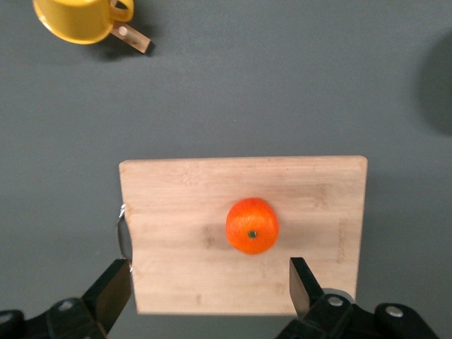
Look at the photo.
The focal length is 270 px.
left or right to line up w/ the orange at (252, 225)? Answer: In this image, the orange at (252, 225) sits on the gripper's right.
How far should the end effector advance along its axis to be level with the orange at (252, 225)? (in centimetres) No need to be exact. Answer: The along-axis distance from the fingertips to the orange at (252, 225) works out to 16 cm.
